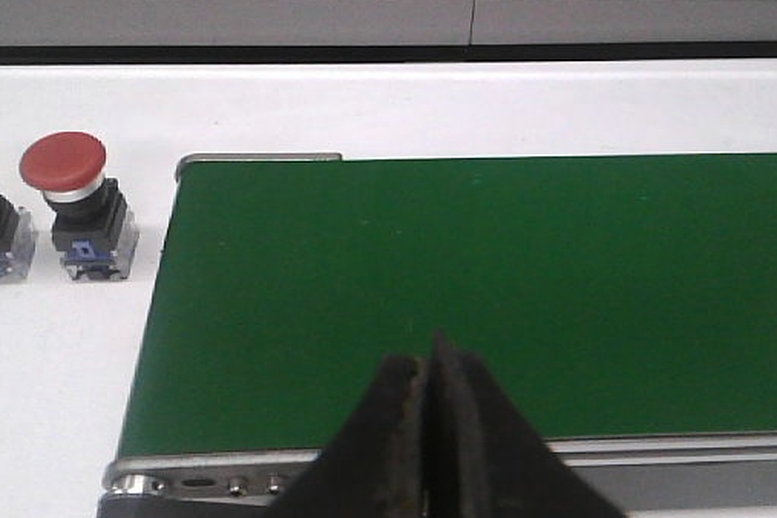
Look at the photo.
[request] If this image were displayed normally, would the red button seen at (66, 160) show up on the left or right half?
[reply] Left
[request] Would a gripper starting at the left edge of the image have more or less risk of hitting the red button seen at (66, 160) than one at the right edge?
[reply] More
